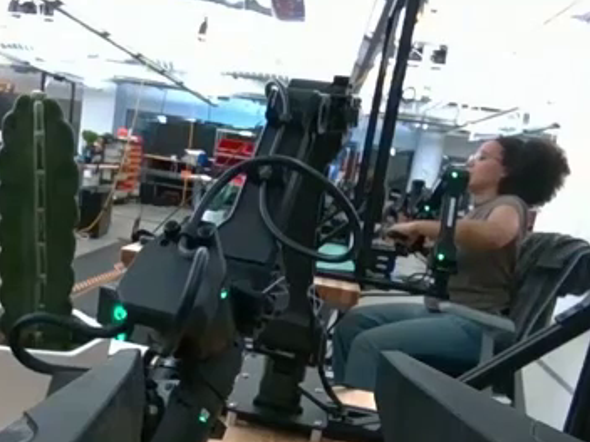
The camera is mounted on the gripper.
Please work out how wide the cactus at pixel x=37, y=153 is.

around 6.8 centimetres

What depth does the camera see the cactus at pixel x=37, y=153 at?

around 46.9 centimetres

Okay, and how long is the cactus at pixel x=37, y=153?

around 19.4 centimetres

